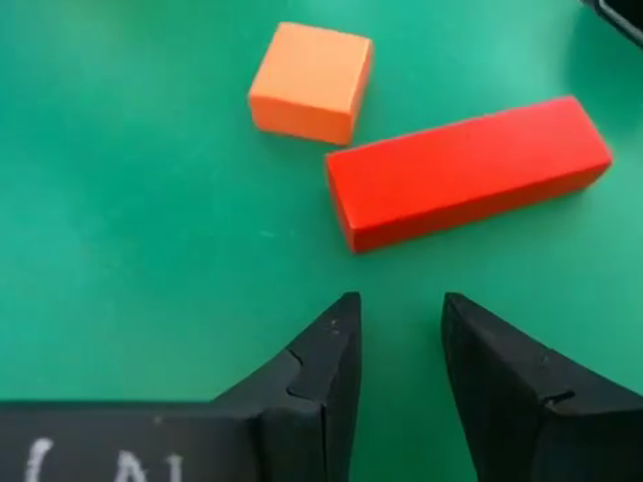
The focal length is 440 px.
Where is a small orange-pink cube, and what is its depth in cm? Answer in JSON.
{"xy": [311, 82], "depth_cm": 12.6}
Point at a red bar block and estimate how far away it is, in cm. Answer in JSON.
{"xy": [466, 168], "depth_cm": 11.9}
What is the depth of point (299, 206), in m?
0.124
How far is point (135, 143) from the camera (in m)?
0.129
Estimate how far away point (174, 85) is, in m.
0.140
